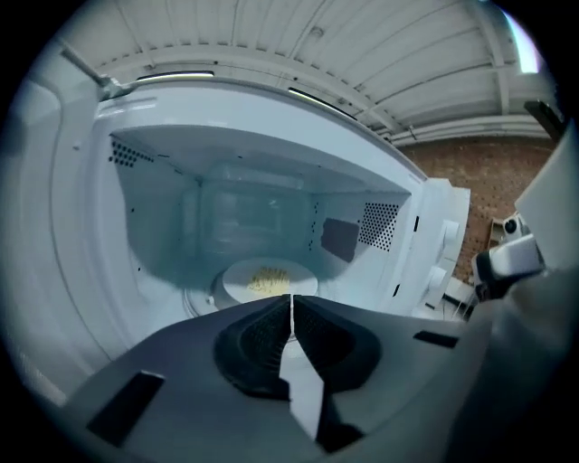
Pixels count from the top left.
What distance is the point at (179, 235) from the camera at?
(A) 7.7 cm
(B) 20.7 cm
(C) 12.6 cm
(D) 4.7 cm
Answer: B
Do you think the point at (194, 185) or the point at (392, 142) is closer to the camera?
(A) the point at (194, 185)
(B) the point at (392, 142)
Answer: A
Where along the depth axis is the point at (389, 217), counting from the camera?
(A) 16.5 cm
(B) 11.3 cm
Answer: A
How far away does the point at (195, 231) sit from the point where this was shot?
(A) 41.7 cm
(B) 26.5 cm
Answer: B
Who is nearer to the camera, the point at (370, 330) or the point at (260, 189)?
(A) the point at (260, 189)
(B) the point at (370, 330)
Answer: B
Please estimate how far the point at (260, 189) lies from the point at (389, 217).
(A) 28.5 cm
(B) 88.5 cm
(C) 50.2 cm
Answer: A
